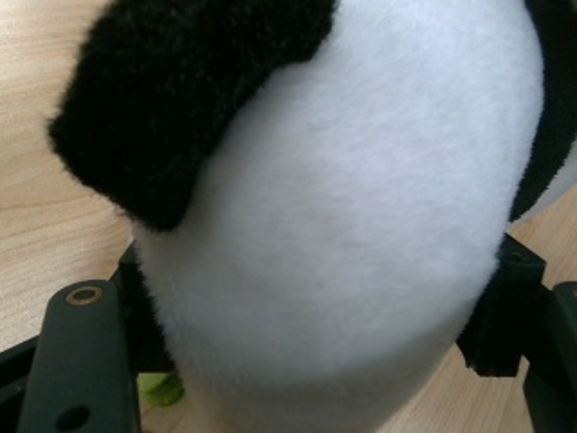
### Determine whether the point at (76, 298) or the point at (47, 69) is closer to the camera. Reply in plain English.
It looks like the point at (76, 298) is nearer.

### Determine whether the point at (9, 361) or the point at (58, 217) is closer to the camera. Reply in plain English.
It looks like the point at (9, 361) is nearer.

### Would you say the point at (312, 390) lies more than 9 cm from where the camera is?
No

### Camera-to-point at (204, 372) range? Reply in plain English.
The point at (204, 372) sits about 6.3 cm away.

